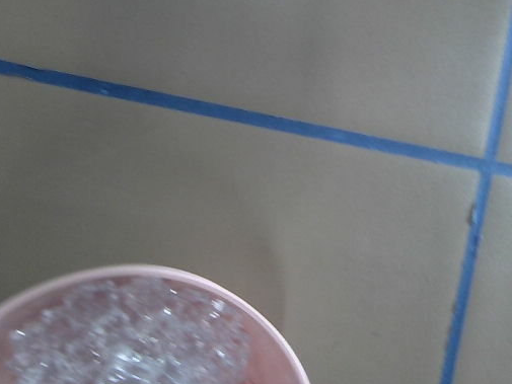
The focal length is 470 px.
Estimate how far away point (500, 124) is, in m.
0.362
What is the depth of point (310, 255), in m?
0.340
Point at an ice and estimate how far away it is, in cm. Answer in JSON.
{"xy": [141, 330], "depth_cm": 27.8}
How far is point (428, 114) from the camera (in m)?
0.353
